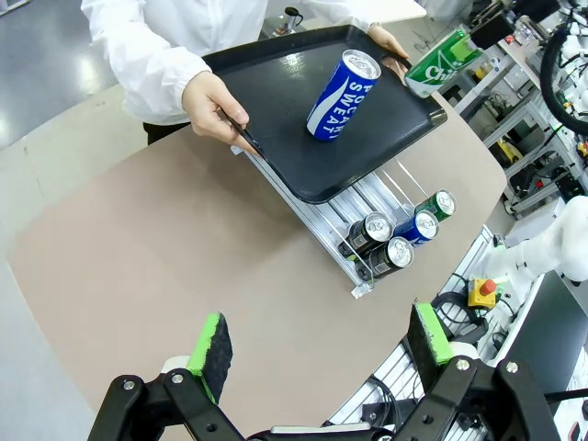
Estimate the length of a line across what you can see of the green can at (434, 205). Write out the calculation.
Actual size ≈ 4.8 cm
Edges: (429, 197), (444, 219)
Apparent size = sqrt((444 - 429)^2 + (219 - 197)^2) = 27 px
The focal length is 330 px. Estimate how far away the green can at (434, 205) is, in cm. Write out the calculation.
Distance from the camera = focal length * actual size / apparent size = 330 * 4.8 / 27 = 58.7 cm
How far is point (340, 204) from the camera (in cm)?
66.2
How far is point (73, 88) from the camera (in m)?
1.54
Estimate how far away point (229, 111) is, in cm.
41.2
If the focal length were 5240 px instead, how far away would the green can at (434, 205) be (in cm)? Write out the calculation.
Distance from the camera = focal length * actual size / apparent size = 5240 * 4.8 / 27 = 931.6 cm
